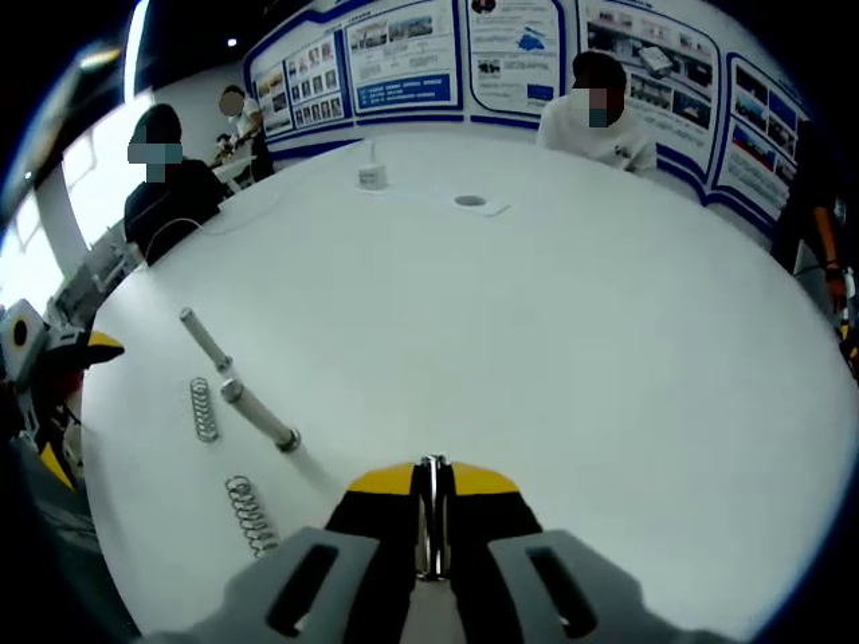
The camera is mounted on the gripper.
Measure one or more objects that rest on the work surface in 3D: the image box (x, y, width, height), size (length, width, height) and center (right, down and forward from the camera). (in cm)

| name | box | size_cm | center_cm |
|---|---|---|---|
| silver metal rod | [220, 378, 81, 74] | [1.5, 0.9, 5.9] | [-8.2, 4.9, 11.8] |

